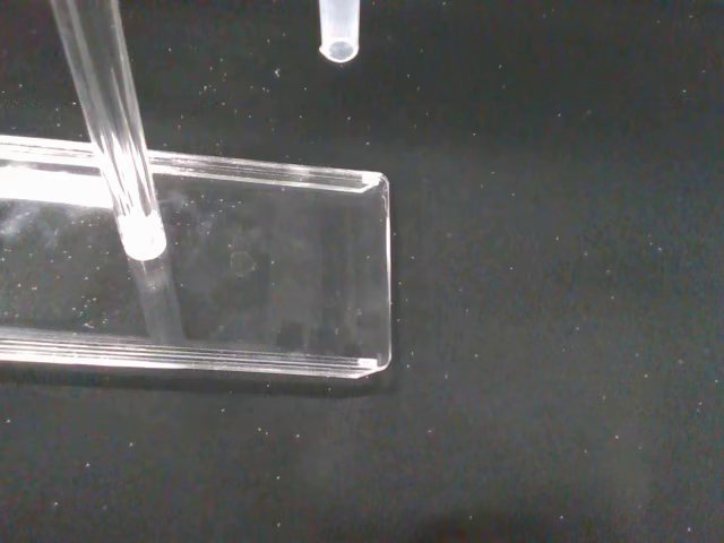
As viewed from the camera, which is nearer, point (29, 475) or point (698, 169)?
point (29, 475)

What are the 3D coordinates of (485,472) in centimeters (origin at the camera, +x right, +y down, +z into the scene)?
(4.4, 7.4, 25.5)

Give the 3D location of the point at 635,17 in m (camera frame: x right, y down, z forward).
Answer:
(0.158, -0.149, 0.407)

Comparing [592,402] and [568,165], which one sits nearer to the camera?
[592,402]

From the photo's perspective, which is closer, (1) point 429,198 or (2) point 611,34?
(1) point 429,198

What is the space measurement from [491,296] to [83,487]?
6.76 inches

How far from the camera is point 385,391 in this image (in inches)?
10.45

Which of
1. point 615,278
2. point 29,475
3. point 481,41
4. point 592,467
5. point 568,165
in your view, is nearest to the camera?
point 29,475

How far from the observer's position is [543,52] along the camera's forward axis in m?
0.38

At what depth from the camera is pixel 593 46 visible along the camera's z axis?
0.39 m

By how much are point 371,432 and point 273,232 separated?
9.3 centimetres

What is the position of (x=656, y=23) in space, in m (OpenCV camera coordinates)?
(0.170, -0.146, 0.408)

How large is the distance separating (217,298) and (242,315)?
0.040 ft

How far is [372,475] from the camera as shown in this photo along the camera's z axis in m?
0.25

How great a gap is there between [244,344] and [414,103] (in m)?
0.16

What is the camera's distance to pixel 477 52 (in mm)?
372

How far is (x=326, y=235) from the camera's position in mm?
293

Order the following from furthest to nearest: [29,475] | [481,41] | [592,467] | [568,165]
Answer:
[481,41] → [568,165] → [592,467] → [29,475]

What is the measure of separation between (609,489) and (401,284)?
111 millimetres

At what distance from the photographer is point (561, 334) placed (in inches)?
11.42

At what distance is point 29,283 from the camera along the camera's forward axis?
0.26m

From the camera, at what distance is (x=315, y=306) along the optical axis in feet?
0.91

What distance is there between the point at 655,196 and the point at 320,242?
0.550 ft
